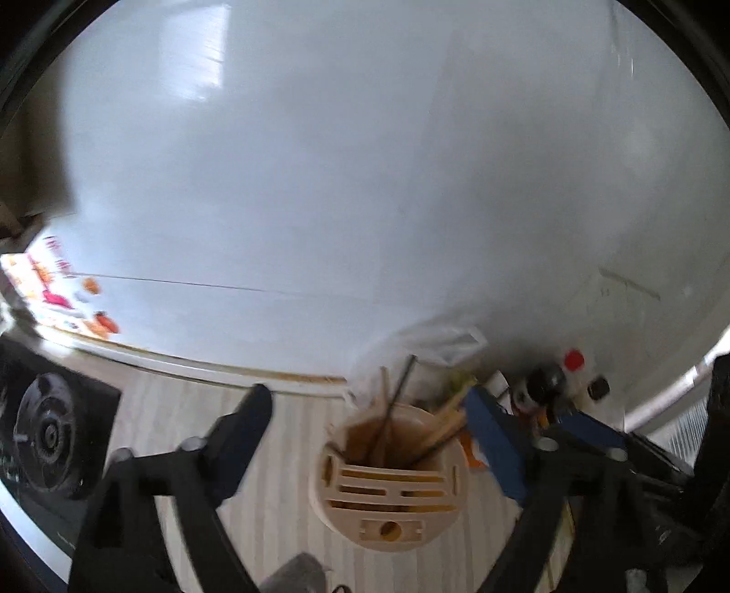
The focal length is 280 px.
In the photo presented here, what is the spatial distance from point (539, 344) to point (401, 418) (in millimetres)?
287

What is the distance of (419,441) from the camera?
25.3 cm

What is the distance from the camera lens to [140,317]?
0.31 m

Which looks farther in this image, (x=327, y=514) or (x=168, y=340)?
(x=168, y=340)

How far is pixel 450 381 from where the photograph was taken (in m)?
0.37

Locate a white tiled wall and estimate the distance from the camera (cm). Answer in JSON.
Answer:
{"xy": [365, 183], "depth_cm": 20.2}

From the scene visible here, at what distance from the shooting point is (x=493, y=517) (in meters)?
0.35

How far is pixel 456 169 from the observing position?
0.19 m

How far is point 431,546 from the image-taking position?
0.31 meters

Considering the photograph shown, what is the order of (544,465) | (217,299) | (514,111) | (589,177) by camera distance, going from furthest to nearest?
(217,299)
(589,177)
(514,111)
(544,465)

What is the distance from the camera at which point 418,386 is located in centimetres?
36.6

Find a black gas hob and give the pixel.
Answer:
(45, 429)

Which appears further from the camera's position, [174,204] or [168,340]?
[168,340]

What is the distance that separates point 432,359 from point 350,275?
0.476ft

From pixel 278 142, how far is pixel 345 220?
0.285 ft

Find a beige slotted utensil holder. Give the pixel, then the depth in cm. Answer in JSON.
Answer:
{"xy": [388, 492], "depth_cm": 20.0}

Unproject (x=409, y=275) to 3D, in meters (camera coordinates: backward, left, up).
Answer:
(-0.280, -0.039, 0.033)

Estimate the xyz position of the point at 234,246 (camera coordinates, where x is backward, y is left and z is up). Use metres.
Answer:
(-0.239, 0.128, 0.058)

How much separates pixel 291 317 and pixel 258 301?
0.143ft

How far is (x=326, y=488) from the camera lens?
0.627 ft
